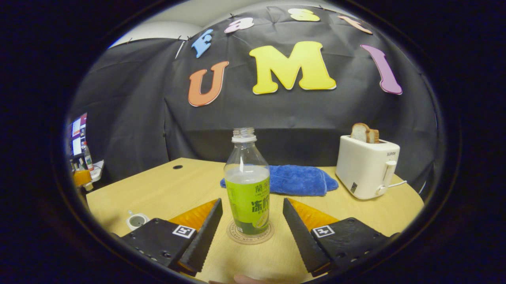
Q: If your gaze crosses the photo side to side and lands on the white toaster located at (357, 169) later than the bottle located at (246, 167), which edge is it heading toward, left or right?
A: right
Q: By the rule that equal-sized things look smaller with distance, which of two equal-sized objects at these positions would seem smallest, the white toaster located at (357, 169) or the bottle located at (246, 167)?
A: the white toaster
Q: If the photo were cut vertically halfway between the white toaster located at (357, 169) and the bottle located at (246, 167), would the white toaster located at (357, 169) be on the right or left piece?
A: right
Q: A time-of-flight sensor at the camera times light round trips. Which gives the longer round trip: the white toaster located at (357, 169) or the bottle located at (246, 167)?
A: the white toaster
